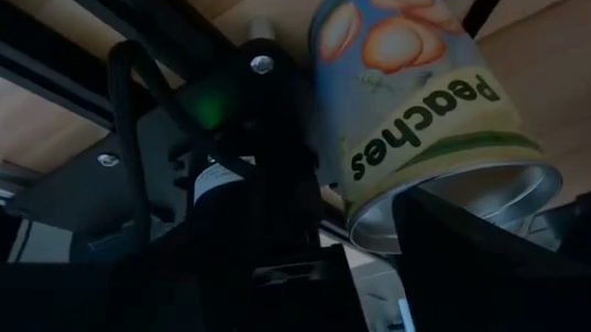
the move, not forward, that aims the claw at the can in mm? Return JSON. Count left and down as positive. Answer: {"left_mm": -26, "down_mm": -23}
